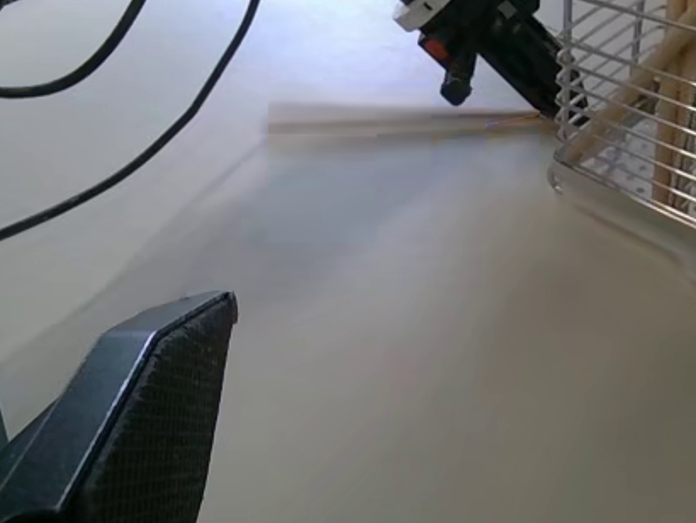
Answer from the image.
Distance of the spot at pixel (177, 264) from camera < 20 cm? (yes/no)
No
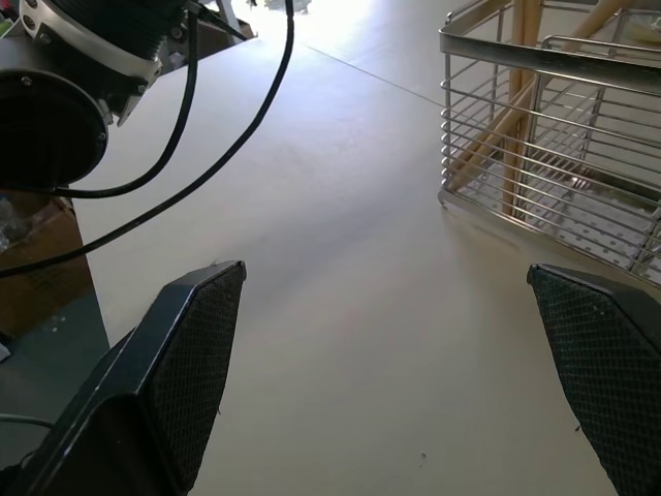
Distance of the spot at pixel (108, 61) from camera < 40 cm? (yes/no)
Yes
